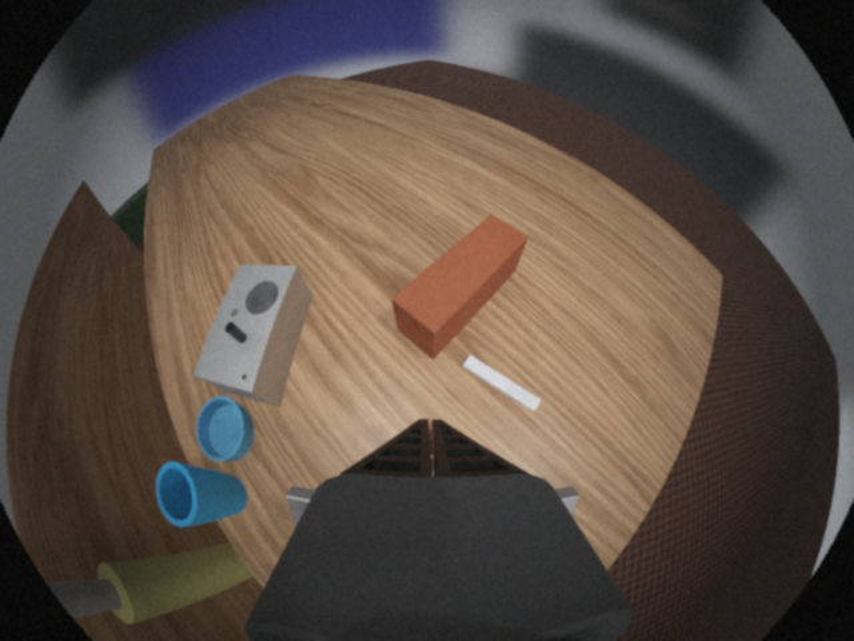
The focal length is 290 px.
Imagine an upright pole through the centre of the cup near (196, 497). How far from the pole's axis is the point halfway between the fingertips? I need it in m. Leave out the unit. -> 0.194
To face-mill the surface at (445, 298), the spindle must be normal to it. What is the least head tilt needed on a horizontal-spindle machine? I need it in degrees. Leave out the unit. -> 90
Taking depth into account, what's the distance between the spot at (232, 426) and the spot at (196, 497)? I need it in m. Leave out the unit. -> 0.097
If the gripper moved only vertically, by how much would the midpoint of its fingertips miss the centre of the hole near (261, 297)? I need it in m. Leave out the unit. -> 0.185
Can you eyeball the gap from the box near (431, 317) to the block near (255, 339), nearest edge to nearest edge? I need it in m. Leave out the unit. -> 0.097
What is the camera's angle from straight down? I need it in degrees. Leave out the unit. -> 29
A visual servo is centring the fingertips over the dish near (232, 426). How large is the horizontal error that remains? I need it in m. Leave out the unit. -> 0.190
